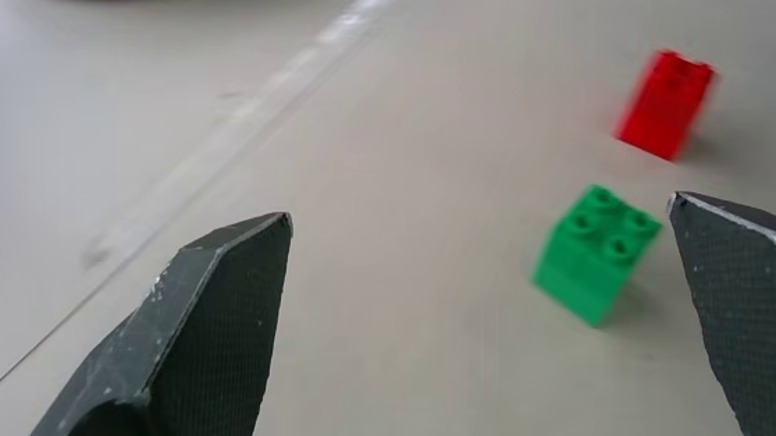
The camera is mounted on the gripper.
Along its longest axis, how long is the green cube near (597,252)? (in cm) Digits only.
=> 4.7
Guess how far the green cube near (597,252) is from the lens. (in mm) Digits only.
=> 191
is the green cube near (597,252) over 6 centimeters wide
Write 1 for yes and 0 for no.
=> 0
